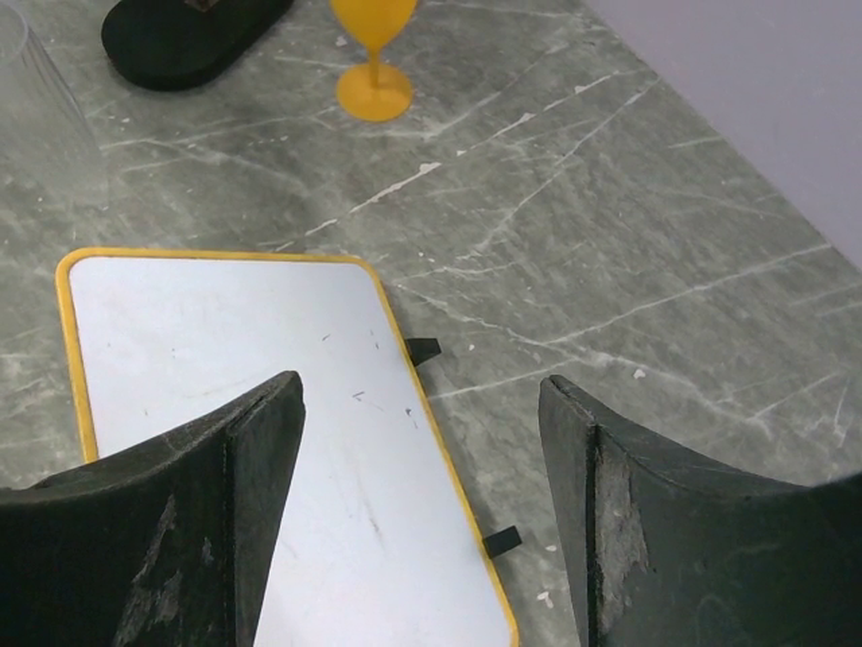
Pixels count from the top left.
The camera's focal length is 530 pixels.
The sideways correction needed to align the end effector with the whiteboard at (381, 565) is 3.1 cm left.
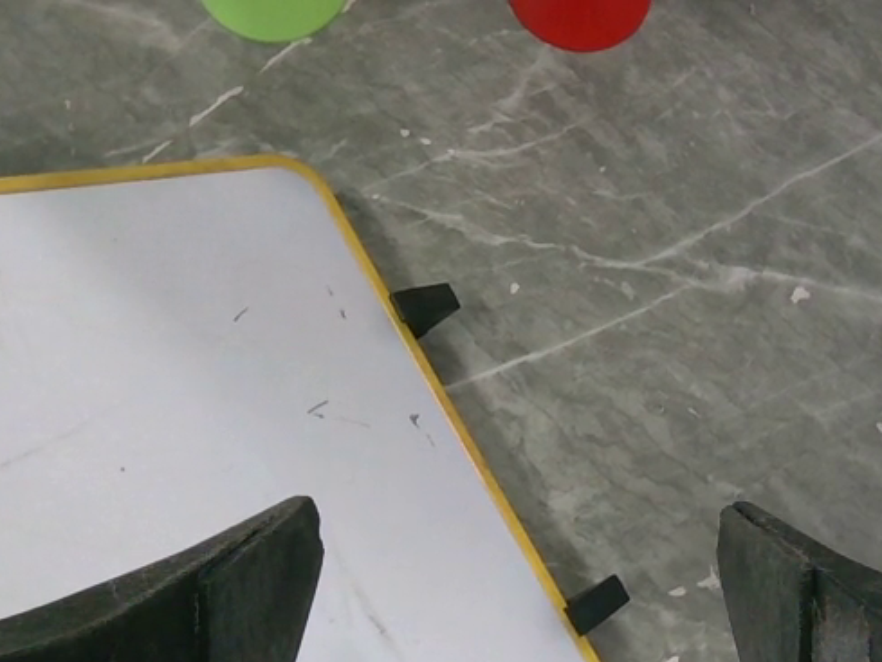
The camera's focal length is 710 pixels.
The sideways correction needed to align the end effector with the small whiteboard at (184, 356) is 12.4 cm left.
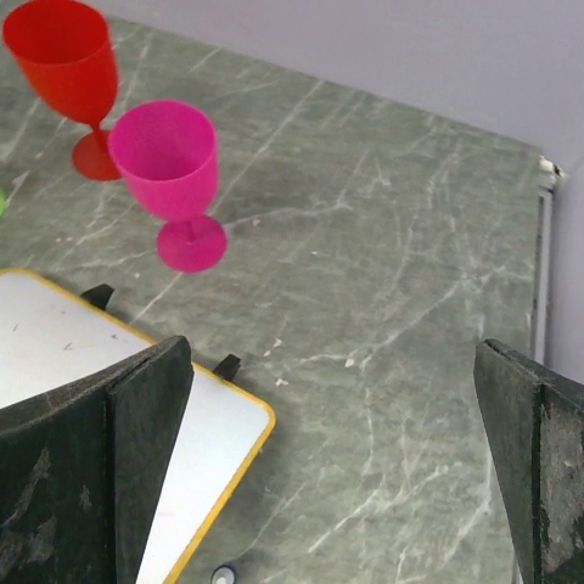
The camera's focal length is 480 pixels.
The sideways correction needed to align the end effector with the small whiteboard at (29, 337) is 26.9 cm left.
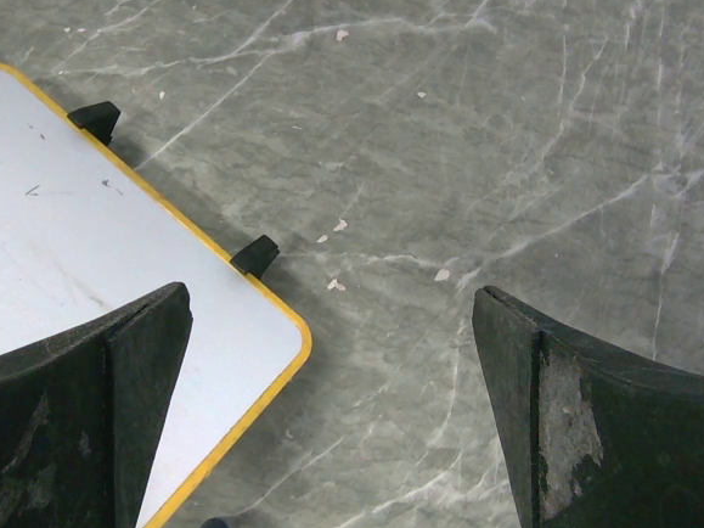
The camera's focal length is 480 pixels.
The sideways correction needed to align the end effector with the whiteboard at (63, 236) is 16.0 cm left.
